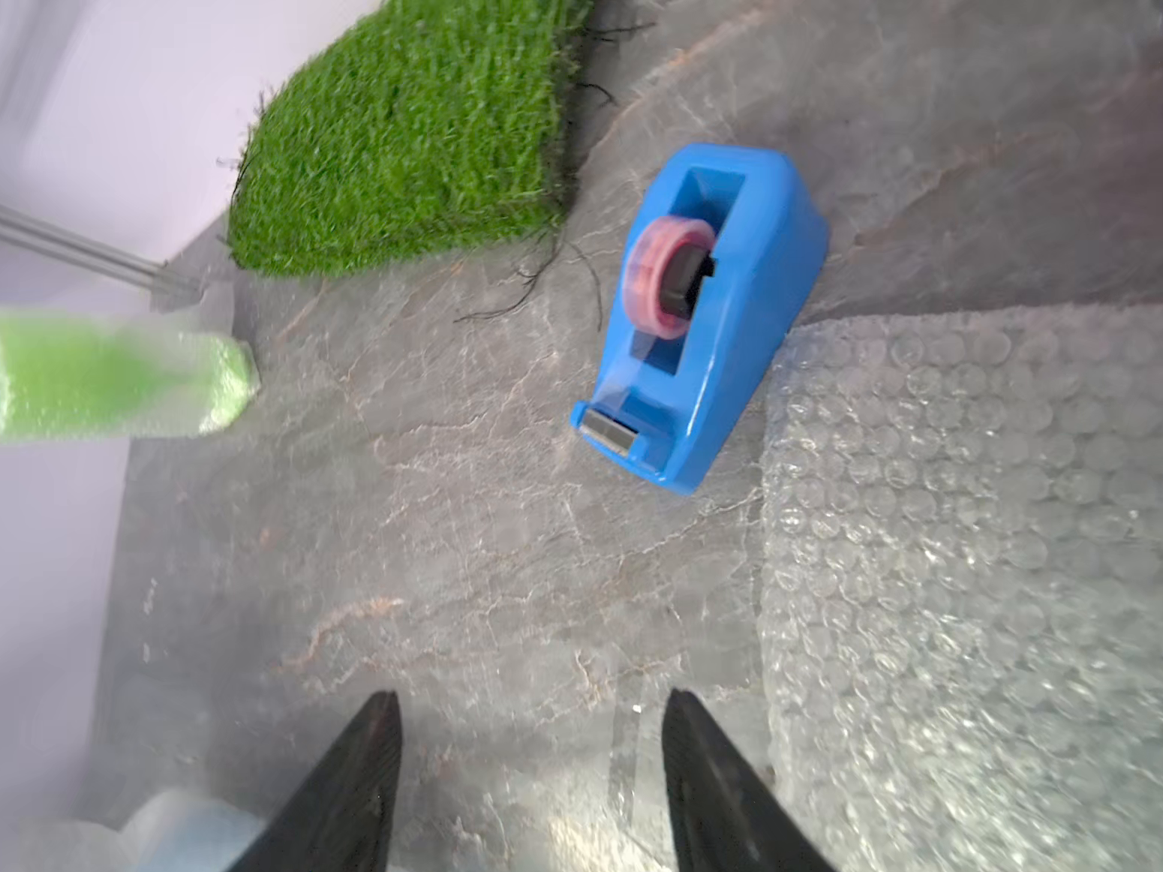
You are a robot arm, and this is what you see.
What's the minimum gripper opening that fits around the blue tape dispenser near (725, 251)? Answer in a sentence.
A gripper closing on the blue tape dispenser near (725, 251) needs an opening of about 0.068 m.
